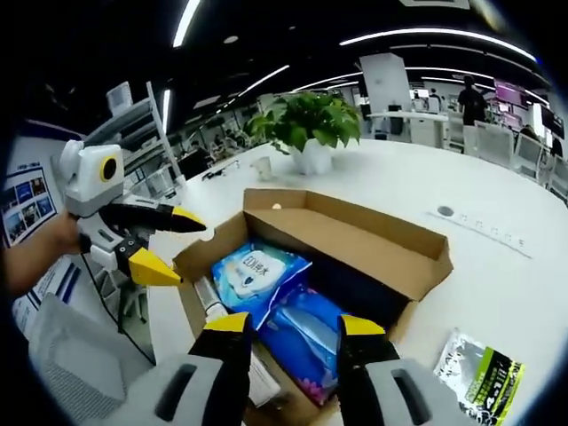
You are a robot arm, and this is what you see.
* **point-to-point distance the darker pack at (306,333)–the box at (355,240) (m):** 0.15
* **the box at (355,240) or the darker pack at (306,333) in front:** darker pack
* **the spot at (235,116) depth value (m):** 5.36
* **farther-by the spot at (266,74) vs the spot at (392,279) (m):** 3.94
